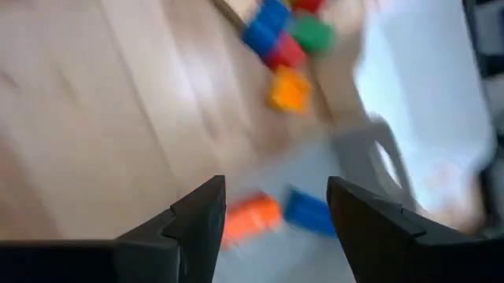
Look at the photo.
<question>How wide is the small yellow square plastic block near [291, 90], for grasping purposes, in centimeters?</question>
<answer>3.7 cm</answer>
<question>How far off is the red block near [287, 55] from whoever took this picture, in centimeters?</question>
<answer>24.9 cm</answer>
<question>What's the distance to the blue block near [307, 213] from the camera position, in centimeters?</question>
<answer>26.0 cm</answer>
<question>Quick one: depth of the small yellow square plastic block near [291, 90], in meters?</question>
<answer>0.250 m</answer>
